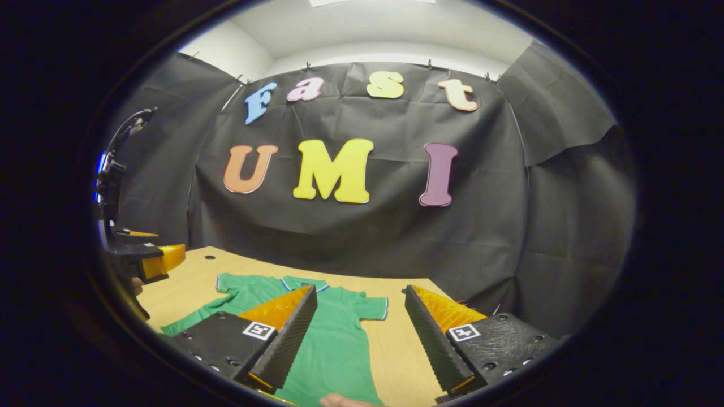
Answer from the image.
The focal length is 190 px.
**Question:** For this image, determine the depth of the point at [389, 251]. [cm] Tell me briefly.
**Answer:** Approximately 75.4 cm.

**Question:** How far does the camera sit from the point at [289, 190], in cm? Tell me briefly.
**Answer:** Looks like 77.2 cm.

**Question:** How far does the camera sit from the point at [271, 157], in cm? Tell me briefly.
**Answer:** Roughly 79.9 cm from the viewpoint.

